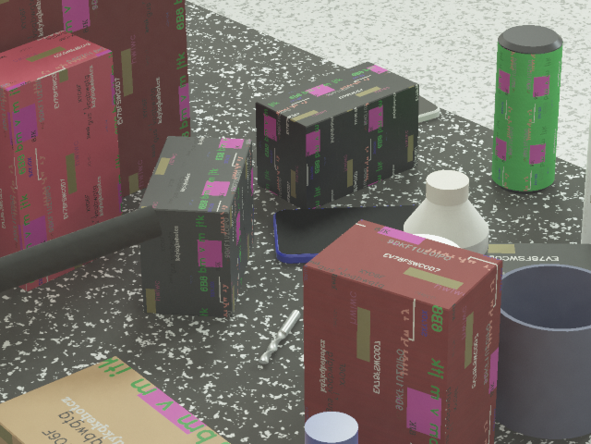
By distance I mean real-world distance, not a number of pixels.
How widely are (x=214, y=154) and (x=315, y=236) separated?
11.3 cm

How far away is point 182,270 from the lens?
1358 mm

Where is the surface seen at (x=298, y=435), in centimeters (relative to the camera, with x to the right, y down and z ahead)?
(0.2, 14.4, 124.0)

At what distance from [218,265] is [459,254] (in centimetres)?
27.8

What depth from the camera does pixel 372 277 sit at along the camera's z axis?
1.10 m

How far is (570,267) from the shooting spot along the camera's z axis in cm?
126.3

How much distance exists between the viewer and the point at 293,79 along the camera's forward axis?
1.75 metres

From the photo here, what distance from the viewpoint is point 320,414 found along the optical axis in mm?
1037

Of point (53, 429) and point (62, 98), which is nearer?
point (53, 429)

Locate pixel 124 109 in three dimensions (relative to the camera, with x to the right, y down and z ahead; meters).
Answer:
(-0.141, -0.092, 1.509)

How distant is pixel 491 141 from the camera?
1.63m

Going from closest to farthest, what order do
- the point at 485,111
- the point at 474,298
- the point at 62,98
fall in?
the point at 474,298 < the point at 62,98 < the point at 485,111

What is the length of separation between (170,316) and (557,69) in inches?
15.03

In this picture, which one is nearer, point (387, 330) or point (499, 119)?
point (387, 330)

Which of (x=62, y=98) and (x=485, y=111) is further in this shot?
(x=485, y=111)

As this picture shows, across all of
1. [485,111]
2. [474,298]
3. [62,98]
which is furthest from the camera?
[485,111]

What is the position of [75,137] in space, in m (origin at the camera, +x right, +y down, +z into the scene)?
(-0.167, -0.064, 1.391)

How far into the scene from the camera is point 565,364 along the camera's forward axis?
1204 millimetres

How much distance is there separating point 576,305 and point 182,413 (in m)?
0.30

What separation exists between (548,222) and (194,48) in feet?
1.56

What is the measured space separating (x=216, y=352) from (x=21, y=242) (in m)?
0.18

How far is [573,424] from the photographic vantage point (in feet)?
4.03

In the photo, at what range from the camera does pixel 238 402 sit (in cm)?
127.5
